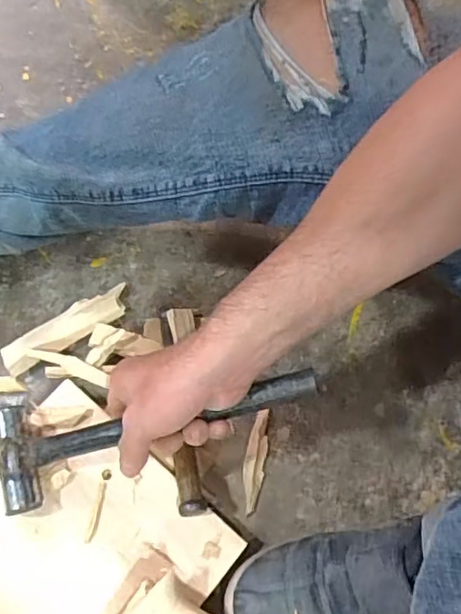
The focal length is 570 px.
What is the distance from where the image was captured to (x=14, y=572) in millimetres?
478

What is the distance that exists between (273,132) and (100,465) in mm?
324

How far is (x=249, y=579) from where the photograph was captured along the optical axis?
18.67 inches

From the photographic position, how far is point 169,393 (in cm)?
39.3

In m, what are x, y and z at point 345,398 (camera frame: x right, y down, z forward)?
(0.114, 0.091, 0.573)

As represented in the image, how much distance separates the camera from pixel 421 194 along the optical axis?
32.5 centimetres

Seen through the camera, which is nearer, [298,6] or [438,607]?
[438,607]

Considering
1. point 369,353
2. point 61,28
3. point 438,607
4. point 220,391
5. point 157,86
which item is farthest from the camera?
point 61,28

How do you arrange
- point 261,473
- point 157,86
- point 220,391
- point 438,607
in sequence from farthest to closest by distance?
1. point 261,473
2. point 157,86
3. point 220,391
4. point 438,607

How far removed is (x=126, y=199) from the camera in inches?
18.70

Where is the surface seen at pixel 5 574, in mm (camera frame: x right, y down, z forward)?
(-192, 227, 477)

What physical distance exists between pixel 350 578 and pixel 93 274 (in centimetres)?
38.6

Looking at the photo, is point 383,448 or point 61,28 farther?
point 61,28

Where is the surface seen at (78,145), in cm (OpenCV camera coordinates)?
(-13.2, -14.1, 48.7)

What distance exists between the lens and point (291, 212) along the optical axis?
18.20 inches

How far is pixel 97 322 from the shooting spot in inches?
22.56

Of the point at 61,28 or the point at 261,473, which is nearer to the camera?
the point at 261,473

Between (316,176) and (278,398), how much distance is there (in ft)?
0.554

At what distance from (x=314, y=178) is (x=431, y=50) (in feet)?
0.373

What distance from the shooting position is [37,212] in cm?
51.2

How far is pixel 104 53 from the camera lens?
30.35 inches

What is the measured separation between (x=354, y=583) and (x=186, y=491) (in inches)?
5.97

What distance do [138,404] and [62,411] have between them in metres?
0.159
